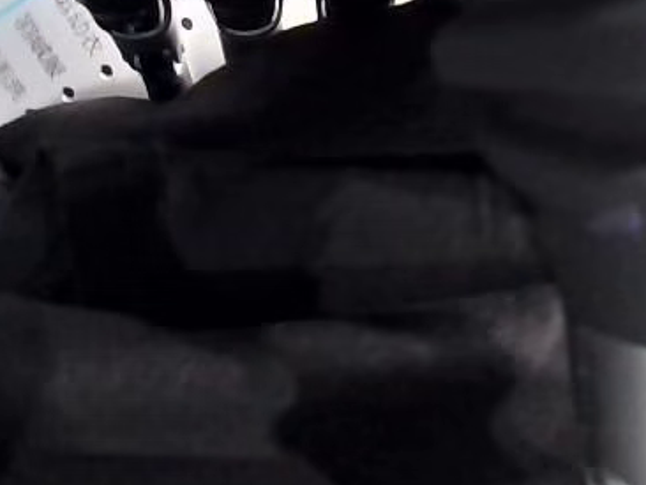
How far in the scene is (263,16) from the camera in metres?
0.122

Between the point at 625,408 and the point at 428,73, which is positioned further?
the point at 428,73

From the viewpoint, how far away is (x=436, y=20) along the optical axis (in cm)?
12.3

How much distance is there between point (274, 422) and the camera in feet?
0.343

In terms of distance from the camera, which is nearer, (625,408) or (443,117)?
(625,408)

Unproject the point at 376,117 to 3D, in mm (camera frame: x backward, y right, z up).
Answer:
(-130, 12, 29)

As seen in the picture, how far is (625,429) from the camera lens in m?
0.080

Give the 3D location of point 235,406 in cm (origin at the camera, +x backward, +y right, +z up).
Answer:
(-10.3, -1.7, -3.2)

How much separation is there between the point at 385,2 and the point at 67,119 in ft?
0.283

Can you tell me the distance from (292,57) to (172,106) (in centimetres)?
3.2

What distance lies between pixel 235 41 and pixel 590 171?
10.0 centimetres

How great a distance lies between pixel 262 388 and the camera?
106mm

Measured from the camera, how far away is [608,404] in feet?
0.265

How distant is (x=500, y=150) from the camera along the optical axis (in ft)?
0.237

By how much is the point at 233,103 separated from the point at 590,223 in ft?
0.306

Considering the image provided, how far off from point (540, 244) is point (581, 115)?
0.021m

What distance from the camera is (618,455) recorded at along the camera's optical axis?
0.083 metres

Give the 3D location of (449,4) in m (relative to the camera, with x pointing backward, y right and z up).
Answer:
(-0.067, 0.015, 0.028)

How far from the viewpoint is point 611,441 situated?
0.083 metres
